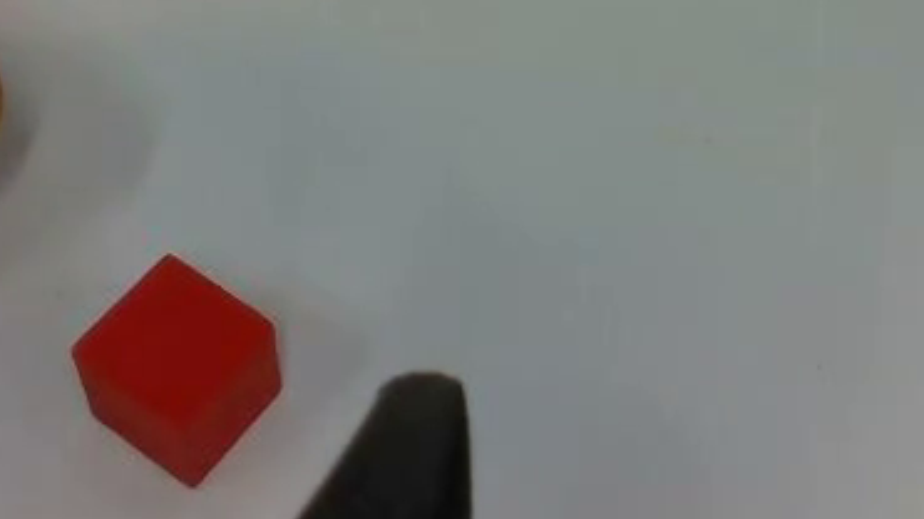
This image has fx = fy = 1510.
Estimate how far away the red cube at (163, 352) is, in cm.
54.2
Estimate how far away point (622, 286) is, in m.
0.596
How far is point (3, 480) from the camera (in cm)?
53.0
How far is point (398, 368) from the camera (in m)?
0.567
